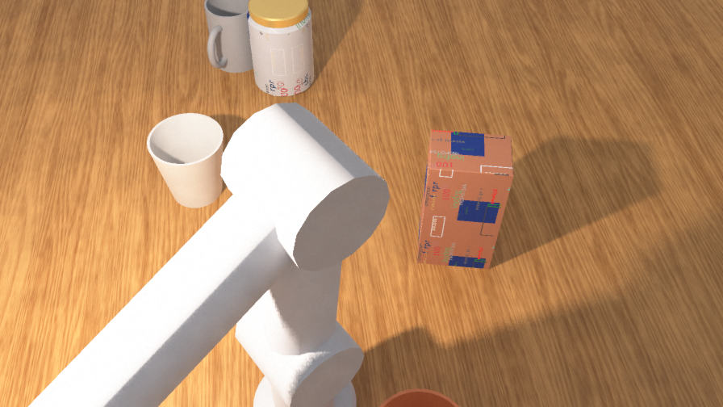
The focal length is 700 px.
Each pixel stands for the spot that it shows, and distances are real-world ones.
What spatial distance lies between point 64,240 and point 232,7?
435mm

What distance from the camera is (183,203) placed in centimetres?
89.2

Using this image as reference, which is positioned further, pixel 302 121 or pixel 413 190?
pixel 413 190

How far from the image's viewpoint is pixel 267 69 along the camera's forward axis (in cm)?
99.9

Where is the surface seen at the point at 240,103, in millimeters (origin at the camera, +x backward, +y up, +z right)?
(-1028, 146, -177)

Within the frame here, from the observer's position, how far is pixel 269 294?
0.522 meters

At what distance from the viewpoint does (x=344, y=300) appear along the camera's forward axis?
2.661 ft

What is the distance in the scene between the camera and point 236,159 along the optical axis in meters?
0.452

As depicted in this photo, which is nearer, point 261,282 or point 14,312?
point 261,282

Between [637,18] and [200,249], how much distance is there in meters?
0.998

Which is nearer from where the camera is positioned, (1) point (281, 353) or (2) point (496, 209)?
(1) point (281, 353)

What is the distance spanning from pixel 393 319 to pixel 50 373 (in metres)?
0.374

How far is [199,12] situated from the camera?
1.174 metres

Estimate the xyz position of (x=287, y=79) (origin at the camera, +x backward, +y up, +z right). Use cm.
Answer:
(-100.9, 17.8, -10.6)

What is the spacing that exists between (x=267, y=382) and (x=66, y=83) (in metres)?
0.608

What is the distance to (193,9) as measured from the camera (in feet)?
3.871

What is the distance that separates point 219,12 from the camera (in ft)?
3.492

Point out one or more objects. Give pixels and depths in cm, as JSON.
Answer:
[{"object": "jar", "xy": [281, 45], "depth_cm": 96.2}, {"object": "box", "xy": [464, 198], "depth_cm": 75.0}, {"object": "cup", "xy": [189, 147], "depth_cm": 90.7}, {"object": "mug", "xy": [228, 35], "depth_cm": 102.1}]
